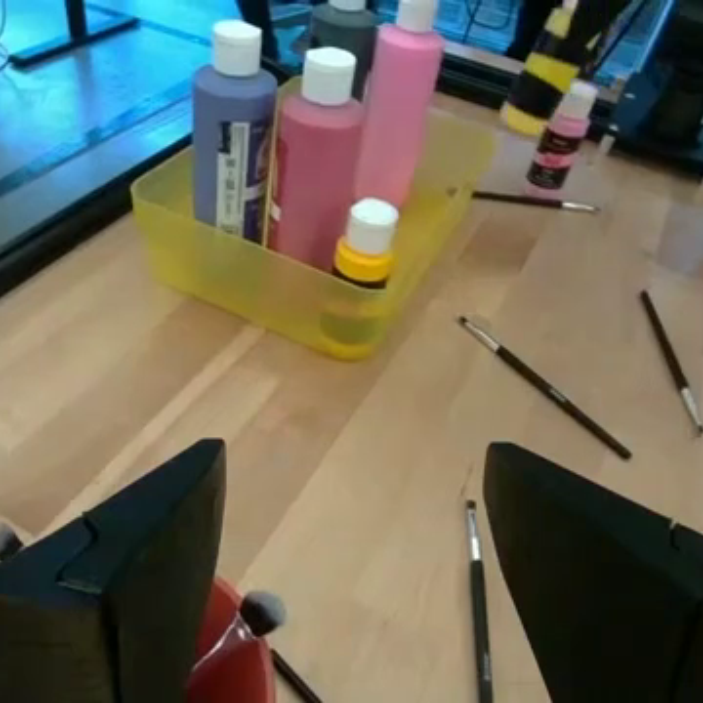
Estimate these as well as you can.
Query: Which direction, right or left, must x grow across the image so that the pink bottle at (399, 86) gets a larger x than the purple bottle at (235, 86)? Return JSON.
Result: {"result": "right"}
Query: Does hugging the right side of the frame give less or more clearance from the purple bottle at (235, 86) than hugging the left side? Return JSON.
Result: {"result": "more"}
